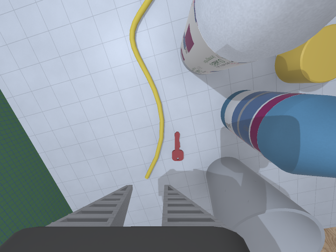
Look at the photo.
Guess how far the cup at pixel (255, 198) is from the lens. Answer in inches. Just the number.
4.9
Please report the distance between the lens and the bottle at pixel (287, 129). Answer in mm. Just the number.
91
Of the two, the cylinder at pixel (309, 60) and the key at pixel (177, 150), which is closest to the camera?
cylinder
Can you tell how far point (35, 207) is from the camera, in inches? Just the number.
14.1
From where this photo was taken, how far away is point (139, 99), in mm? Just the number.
192
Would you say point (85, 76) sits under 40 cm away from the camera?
Yes.
